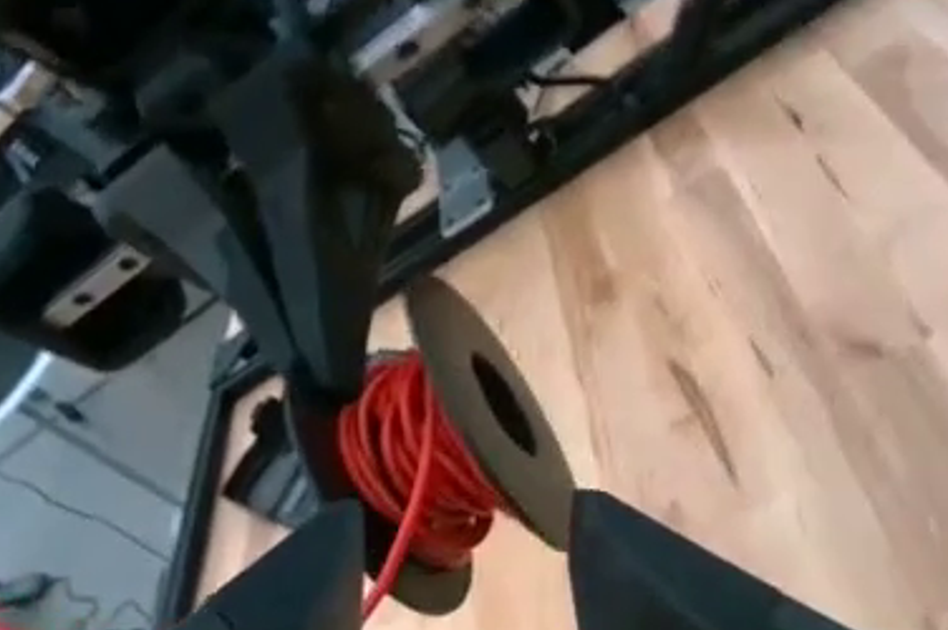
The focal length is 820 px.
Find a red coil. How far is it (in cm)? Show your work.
Location: (424, 485)
Edges: (353, 407), (437, 565)
Span in pixels = √((437 - 353)² + (565 - 407)²) = 179 px
Physical span ≈ 3.9 cm
Depth = focal length · physical span / span in pixels = 820 · 3.9 / 179 = 17.9 cm
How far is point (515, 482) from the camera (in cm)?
16.1
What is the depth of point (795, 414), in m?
0.414
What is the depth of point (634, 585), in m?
0.084
